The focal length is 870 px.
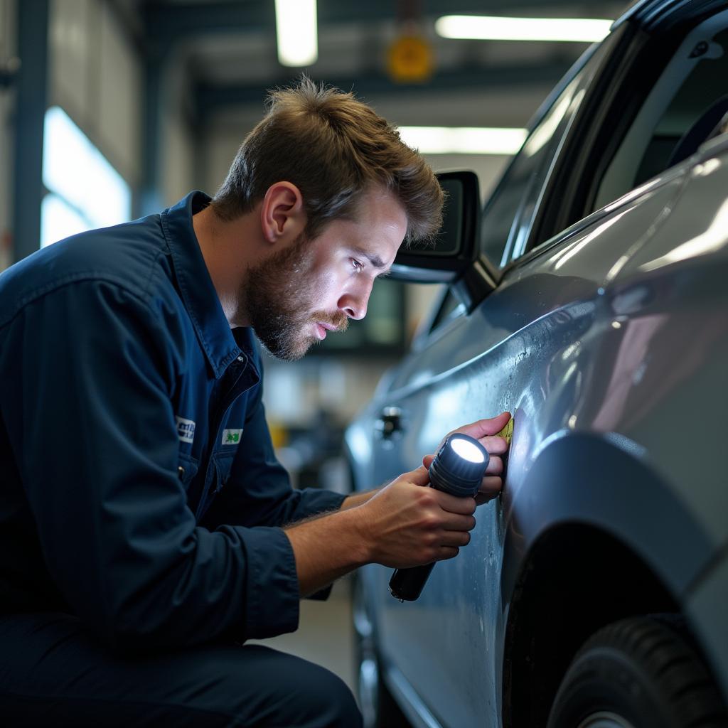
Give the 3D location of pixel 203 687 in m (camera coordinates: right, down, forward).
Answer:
(-0.19, 0.38, 1.02)

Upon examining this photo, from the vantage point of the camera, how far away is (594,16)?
730cm

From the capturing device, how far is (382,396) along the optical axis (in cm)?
229

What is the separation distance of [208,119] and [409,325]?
3.30 metres

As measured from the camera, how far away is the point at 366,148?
1.32 metres

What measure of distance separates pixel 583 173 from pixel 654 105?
0.51 ft

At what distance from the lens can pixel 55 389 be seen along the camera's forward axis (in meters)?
1.02

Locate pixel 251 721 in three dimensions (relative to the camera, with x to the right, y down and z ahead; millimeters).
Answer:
(-131, 416, 1008)

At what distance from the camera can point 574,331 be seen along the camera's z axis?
856mm

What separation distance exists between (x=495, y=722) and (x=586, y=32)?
6858mm

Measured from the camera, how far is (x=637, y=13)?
1.28 meters

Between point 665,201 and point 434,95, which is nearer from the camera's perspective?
point 665,201

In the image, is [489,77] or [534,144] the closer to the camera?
[534,144]

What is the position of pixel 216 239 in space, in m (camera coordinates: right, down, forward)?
(-0.23, -0.19, 1.33)

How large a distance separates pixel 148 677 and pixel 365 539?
0.30 meters

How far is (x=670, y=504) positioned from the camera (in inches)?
24.2

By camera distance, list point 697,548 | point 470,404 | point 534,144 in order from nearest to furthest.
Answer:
point 697,548 < point 470,404 < point 534,144

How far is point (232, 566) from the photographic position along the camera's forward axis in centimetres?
104

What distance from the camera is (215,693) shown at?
101cm

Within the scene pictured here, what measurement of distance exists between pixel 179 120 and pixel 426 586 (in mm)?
8642

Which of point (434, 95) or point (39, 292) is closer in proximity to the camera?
point (39, 292)

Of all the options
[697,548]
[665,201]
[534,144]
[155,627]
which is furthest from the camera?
[534,144]

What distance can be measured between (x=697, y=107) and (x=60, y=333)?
104 centimetres
